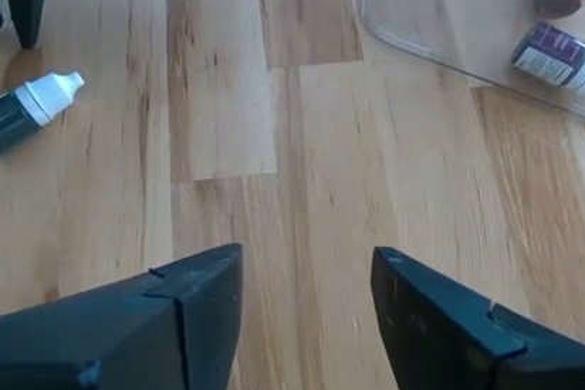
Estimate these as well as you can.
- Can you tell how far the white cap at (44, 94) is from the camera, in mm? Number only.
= 185
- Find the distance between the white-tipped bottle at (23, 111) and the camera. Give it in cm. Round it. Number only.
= 18
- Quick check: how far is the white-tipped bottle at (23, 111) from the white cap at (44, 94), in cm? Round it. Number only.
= 1
